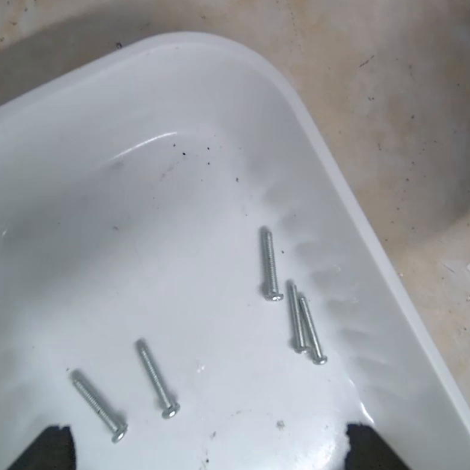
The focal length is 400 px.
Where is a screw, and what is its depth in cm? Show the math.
Position in the image: (116, 423)
Edges: (76, 370), (122, 436)
Apparent size = √((122 − 76)² + (436 − 370)²) = 80 px
Physical size ≈ 3.7 cm
Distance from the camera = focal length × physical size / apparent size = 400 × 3.7 / 80 = 18.5 cm
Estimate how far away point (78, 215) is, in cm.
20.3
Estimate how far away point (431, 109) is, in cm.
24.4
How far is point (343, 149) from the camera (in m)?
0.232
